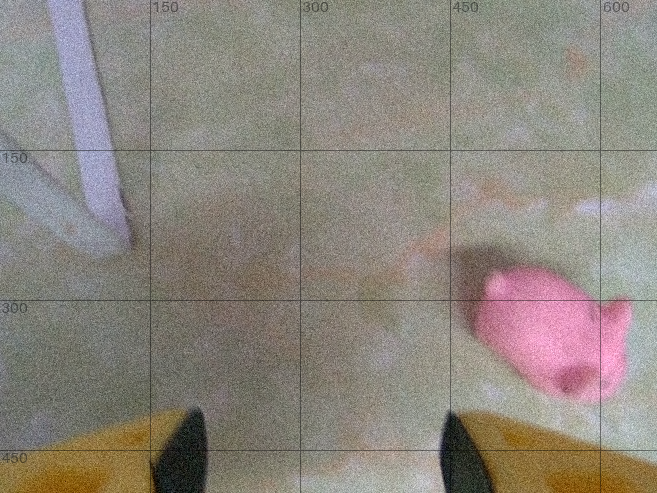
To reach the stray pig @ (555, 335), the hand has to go right.
